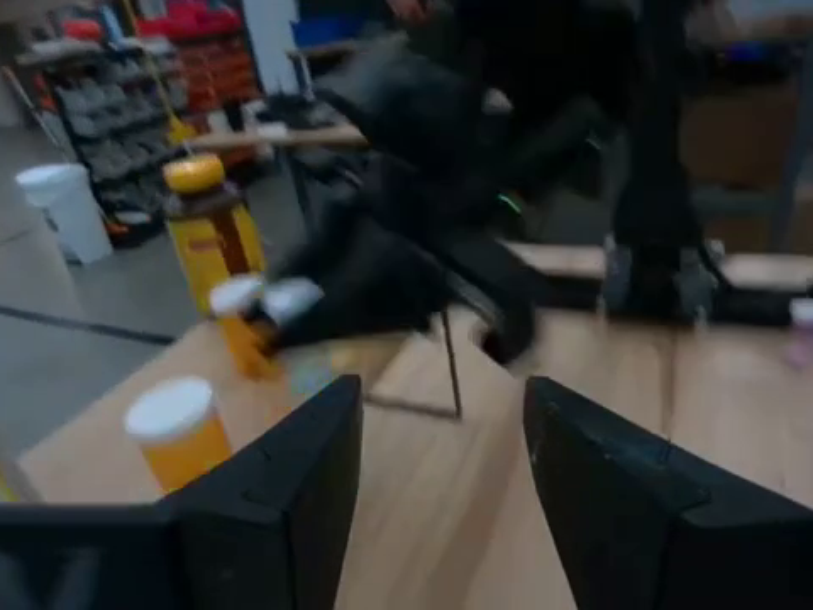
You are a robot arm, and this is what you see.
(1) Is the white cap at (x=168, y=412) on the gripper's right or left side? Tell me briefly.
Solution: I'd say left.
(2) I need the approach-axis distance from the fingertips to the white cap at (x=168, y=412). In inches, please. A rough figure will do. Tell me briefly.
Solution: 6 inches forward.
